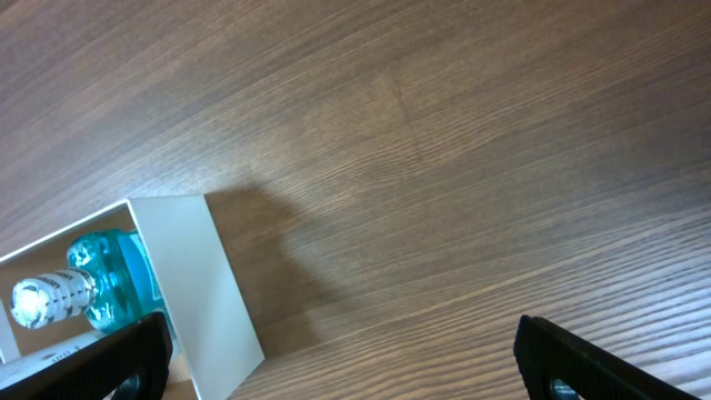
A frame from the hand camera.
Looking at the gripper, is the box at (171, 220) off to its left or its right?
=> Left.
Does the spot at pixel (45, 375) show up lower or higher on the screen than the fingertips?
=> Lower.
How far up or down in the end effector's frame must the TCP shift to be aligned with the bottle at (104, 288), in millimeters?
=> Down by 92 mm.
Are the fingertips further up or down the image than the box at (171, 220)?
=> Down.
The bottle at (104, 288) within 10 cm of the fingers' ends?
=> Nope.
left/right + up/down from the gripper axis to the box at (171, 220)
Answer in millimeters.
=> Left by 163 mm, down by 80 mm.
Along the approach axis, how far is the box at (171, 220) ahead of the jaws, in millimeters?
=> 210 mm.
